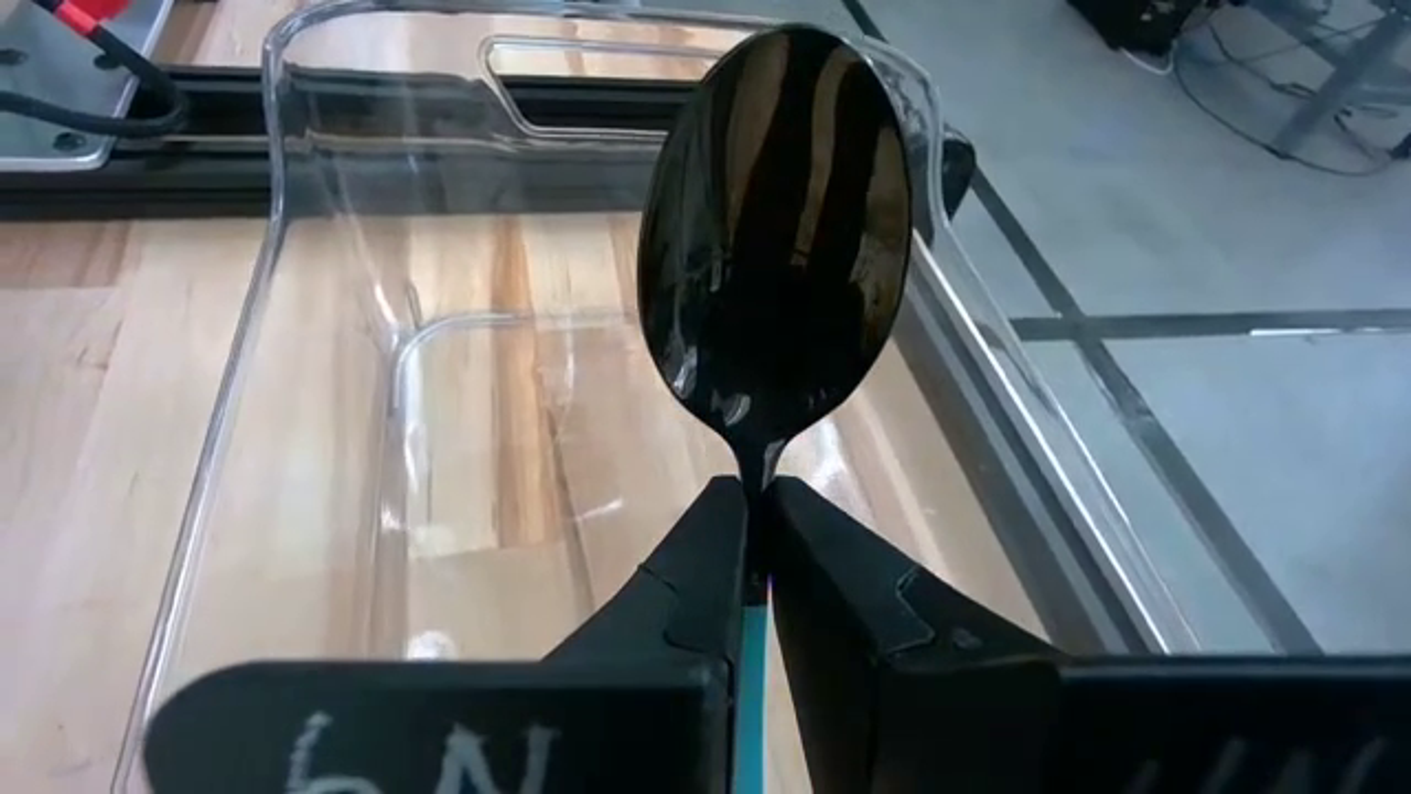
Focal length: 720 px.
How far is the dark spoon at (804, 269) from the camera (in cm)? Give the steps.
Real size ≈ 3.7 cm
Edge pixels: (640, 237), (899, 289)
Size in the image = √((899 − 640)² + (289 − 237)²) = 264 px
Distance = focal length × real size / size in the image = 720 × 3.7 / 264 = 10.1 cm
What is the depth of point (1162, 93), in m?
2.537
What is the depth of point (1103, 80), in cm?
252.1
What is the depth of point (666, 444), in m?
0.236
